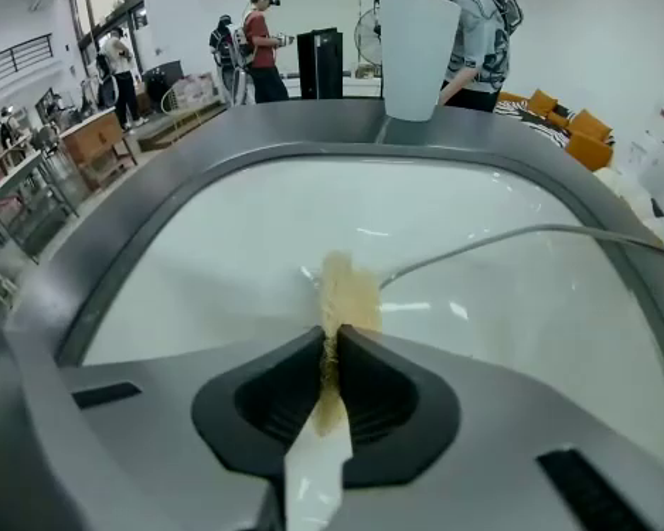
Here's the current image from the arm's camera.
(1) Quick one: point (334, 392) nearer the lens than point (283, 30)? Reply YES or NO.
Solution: YES
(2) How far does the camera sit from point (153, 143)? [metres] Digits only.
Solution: 2.21
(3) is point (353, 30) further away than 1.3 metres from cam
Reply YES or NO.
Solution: YES
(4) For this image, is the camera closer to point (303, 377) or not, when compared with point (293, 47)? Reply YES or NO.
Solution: YES
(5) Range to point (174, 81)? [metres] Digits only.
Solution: 2.42
